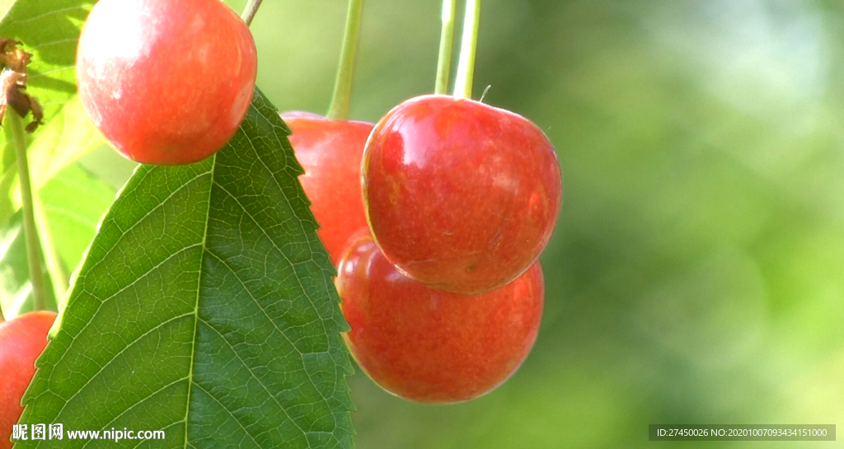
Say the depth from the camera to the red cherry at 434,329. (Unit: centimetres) 15
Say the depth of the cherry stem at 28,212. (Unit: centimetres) 15
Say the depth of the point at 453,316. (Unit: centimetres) 15
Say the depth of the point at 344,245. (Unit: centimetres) 16
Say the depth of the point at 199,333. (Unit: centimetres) 14
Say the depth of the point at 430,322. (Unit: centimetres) 15
